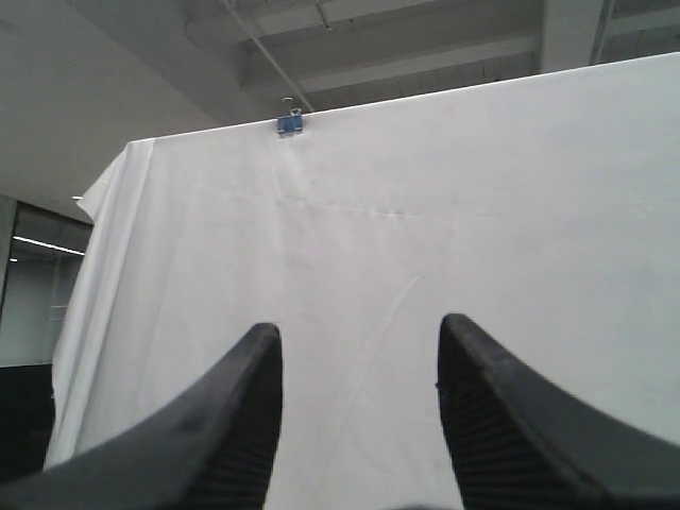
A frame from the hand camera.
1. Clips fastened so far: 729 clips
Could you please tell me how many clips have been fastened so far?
729 clips
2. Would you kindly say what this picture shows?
It shows a pale hanging sheet with a blue clip at its top edge, seen from below between two dark gripper fingers in an indoor space.
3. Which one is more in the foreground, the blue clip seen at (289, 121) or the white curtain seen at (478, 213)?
white curtain
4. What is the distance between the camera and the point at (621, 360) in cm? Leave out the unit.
73.9
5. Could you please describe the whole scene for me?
A large pale sheet hangs across most of the view, with a small blue clip on its top edge. Two dark gripper fingers reach up from the bottom of the picture. Above and behind the sheet are a grey ceiling with beams and, on the left, a strip of light.
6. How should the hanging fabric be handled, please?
Gently, without pulling or snagging it.
